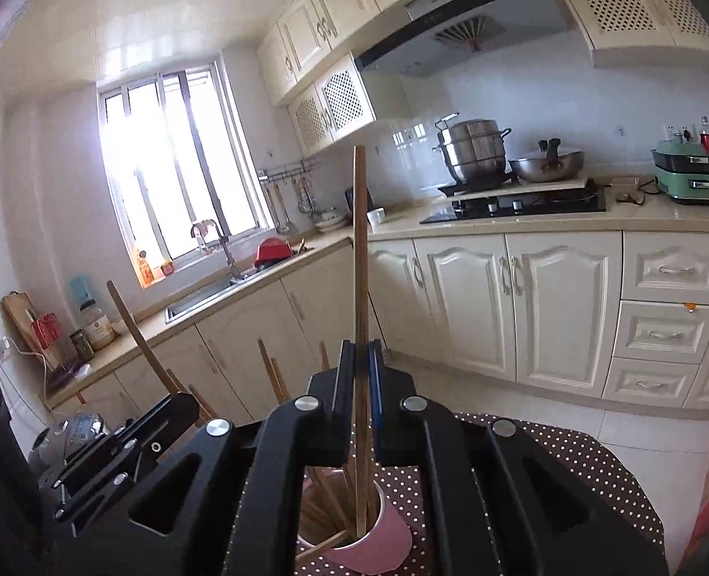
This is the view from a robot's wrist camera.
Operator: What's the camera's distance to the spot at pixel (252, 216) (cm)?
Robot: 181.2 cm or so.
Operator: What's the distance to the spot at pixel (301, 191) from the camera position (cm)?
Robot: 188.8 cm or so.
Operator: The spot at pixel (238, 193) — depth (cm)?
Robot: 173.3 cm or so.
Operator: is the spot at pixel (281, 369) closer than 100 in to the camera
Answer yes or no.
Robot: yes
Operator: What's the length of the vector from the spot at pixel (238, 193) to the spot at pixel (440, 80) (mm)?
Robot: Estimated: 1437 mm.
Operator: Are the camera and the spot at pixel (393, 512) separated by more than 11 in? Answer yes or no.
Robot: no
